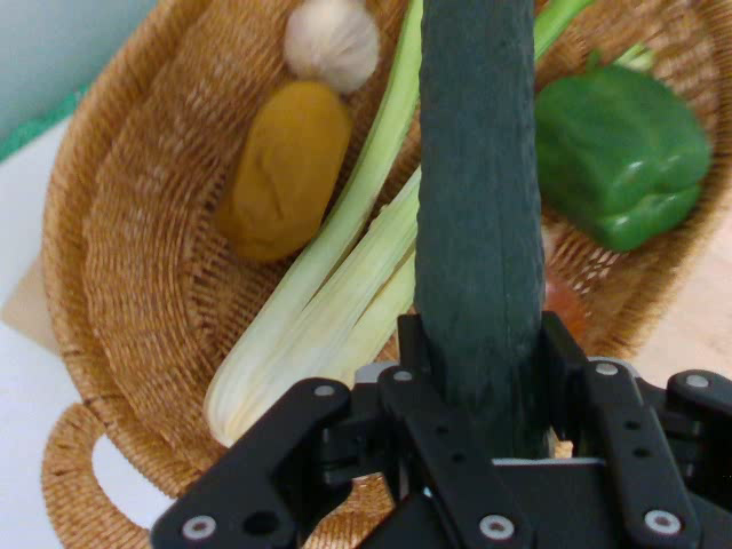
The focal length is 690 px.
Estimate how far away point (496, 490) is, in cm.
10.1
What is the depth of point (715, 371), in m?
0.391
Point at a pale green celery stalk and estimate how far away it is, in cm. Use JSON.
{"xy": [347, 220], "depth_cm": 34.5}
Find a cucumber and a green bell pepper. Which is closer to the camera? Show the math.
Cucumber: at (478, 237), depth: about 17.8 cm
Green bell pepper: at (623, 149), depth: about 30.2 cm
Comparison: 17.8 < 30.2
Answer: cucumber
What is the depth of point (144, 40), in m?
0.314
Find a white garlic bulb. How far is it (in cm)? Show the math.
Pixel: (332, 39)
Opposite edges: (285, 46), (378, 46)
Apparent span = 378 - 285 = 93 px
Actual span: about 4.7 cm
Distance = focal length * actual span / apparent span = 690 * 4.7 / 93 = 34.9 cm
